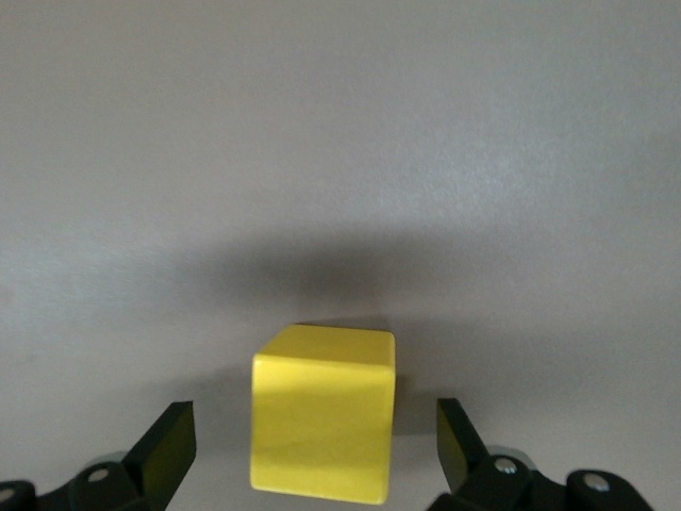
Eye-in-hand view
1. Where along the depth axis is the spot at (664, 305), counting from the camera?
Roughly 0.170 m.
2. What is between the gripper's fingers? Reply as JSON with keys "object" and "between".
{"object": "block", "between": "gripper fingers"}
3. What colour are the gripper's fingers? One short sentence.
The gripper's fingers are black.
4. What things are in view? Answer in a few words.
A block, two gripper fingers and a plain surface.
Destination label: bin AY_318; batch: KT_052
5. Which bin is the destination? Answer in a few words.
Bin AY_318
6. Roughly how far is the yellow block at (325, 413) from the spot at (235, 160) in the actual scene?
Best guess: 0.116 m.
